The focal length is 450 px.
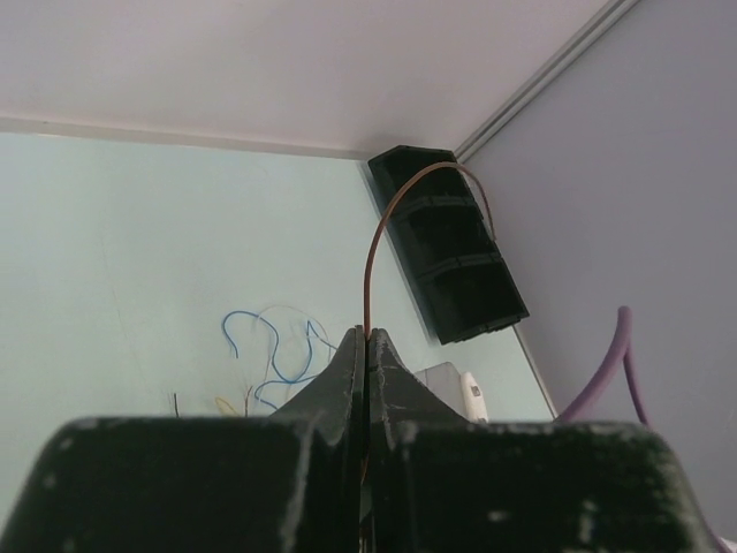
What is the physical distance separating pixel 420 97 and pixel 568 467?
0.852m

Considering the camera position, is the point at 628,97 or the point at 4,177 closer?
the point at 4,177

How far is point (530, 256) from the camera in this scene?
937mm

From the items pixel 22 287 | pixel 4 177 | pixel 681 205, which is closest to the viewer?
pixel 22 287

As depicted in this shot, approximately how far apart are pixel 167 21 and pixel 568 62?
68.4 cm

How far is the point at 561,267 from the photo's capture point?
88.6cm

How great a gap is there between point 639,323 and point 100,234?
0.848 m

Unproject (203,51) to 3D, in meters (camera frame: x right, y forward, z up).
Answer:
(-0.215, 0.567, 0.291)

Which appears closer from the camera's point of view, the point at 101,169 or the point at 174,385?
the point at 174,385

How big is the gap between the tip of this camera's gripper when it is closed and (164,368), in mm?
448

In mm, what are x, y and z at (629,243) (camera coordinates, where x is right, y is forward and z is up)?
(453, 787, 64)

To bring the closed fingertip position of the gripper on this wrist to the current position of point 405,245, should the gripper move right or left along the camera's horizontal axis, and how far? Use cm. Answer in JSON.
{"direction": "right", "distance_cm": 6.1}

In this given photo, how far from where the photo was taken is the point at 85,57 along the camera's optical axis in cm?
52.3

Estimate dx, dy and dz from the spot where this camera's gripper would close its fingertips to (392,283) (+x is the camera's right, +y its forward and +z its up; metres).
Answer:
(0.035, 0.620, 0.011)

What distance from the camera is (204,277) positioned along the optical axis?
0.595 m

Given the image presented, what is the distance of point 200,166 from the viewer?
2.191 feet

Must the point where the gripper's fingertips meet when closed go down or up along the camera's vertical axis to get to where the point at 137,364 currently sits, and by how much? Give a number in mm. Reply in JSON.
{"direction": "down", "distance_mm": 78}

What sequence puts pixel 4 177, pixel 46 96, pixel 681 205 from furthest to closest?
pixel 681 205 → pixel 46 96 → pixel 4 177

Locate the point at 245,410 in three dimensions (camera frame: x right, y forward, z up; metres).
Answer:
(-0.155, 0.548, -0.159)

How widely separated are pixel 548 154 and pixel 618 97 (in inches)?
6.01

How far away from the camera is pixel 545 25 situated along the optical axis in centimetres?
74.5

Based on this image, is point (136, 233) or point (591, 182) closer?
point (136, 233)

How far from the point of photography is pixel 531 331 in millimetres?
950

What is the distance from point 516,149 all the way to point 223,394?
0.747 m

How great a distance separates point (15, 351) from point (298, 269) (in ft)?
1.154

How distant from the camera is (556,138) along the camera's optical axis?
86.8 centimetres

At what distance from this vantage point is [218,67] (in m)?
0.599
